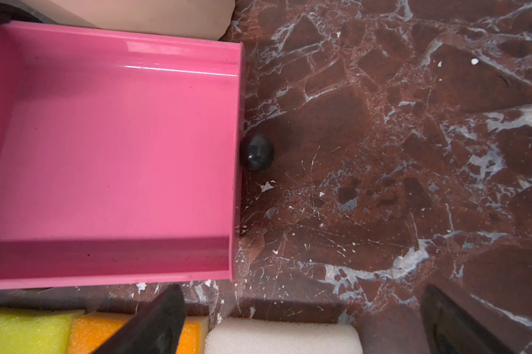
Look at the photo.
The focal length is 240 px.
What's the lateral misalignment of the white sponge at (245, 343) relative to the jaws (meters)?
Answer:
Something like 0.040 m left.
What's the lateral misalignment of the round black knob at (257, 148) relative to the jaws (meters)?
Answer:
Something like 0.035 m left.
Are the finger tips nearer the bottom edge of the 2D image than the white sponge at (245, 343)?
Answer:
No.
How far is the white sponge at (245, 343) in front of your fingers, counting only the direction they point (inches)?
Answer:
1.3 in or so.
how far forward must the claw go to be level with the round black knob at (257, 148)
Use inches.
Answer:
That'd be 4.2 in.
